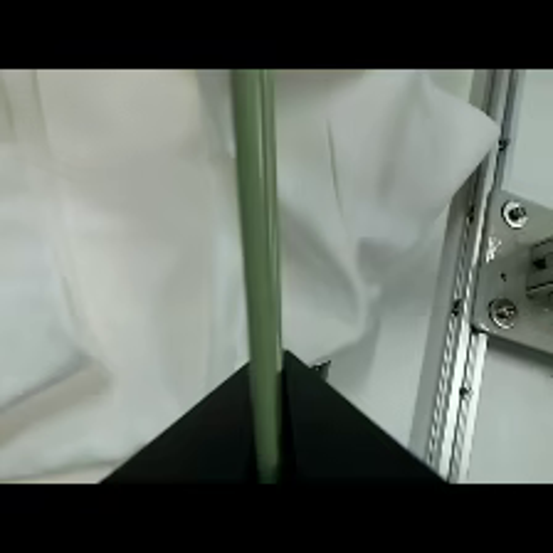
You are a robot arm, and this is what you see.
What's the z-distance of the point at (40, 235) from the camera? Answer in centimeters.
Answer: 31.6
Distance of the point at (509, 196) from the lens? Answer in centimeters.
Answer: 38.8
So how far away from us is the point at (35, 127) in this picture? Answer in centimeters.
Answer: 32.8
